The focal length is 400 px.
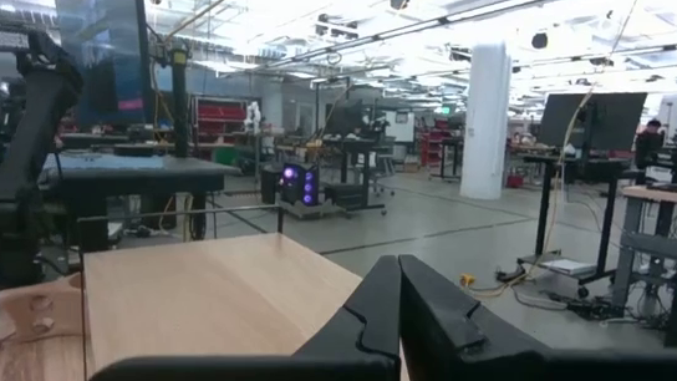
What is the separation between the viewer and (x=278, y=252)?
16.04 inches

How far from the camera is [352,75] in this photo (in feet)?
18.75

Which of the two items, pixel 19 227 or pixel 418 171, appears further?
pixel 418 171

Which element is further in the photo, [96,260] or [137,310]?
[96,260]

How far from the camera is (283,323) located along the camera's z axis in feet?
0.84

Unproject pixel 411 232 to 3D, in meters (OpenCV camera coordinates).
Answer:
(0.768, 0.439, 4.205)

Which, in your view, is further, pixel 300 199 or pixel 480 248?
pixel 300 199

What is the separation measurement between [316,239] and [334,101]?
2419 mm

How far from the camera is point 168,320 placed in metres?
0.26

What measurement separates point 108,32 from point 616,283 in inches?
115.52

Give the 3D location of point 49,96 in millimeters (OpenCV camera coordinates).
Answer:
(-485, -157, 699)

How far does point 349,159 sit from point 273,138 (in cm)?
110.1

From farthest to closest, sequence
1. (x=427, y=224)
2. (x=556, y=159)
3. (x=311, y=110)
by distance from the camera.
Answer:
(x=311, y=110) → (x=427, y=224) → (x=556, y=159)

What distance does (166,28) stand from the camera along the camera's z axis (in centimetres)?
501.3

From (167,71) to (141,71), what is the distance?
27.19 inches

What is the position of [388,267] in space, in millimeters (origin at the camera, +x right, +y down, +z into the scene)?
(12, 18, 94)

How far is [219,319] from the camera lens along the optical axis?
26.2 cm

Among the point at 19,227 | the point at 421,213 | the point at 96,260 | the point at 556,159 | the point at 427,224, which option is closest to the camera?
the point at 96,260

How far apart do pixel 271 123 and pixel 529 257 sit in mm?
3775

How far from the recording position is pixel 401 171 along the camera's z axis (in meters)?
6.12

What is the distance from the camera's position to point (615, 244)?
308.0cm

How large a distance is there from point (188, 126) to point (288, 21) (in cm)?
419.3

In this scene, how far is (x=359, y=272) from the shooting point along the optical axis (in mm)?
3085
